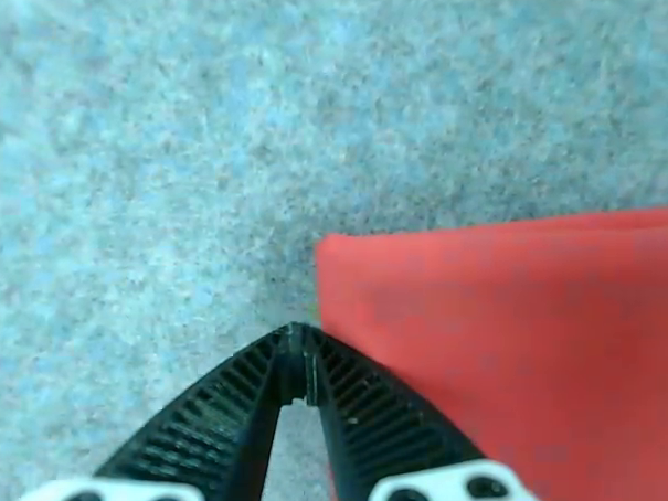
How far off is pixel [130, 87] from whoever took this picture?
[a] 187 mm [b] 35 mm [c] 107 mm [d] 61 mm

[c] 107 mm

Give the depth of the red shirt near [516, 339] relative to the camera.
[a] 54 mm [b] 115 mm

[b] 115 mm

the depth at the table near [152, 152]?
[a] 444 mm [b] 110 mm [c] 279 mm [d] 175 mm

[b] 110 mm

